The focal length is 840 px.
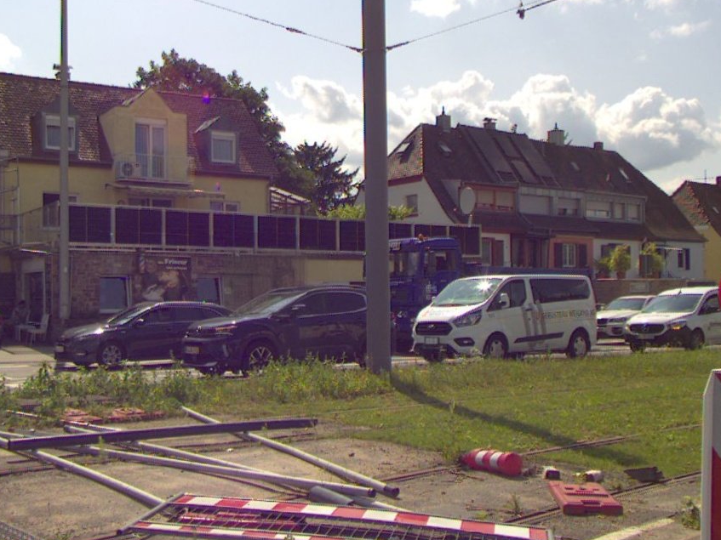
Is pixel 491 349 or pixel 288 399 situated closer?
pixel 288 399

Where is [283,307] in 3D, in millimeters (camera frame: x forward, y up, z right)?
(15398, -667, -1422)

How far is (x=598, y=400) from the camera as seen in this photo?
12188mm

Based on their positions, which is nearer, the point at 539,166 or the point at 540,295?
the point at 540,295

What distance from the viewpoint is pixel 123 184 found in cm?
3069

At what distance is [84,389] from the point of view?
1059cm

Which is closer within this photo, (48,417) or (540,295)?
(48,417)

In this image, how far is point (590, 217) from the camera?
52341mm

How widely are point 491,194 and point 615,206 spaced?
11.6 metres

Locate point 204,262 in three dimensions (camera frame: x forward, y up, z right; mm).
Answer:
(28122, 247, -5305)

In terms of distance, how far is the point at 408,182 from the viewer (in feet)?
151

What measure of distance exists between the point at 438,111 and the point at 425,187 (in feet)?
22.3

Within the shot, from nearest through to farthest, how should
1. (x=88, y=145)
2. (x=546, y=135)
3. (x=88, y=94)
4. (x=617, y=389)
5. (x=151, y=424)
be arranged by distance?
(x=151, y=424)
(x=617, y=389)
(x=88, y=145)
(x=88, y=94)
(x=546, y=135)

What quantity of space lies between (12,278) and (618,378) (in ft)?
69.8

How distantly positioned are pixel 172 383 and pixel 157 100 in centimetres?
2303

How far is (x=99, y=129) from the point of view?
31.9m

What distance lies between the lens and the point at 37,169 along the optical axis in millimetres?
29736

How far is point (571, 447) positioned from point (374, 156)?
7361mm

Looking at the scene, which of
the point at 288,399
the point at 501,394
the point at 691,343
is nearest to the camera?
the point at 288,399

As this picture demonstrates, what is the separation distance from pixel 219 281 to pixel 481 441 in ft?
69.4

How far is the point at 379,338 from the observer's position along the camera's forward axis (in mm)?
14750

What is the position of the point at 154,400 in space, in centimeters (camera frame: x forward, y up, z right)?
(1040, -160, -262)

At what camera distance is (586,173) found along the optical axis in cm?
5624
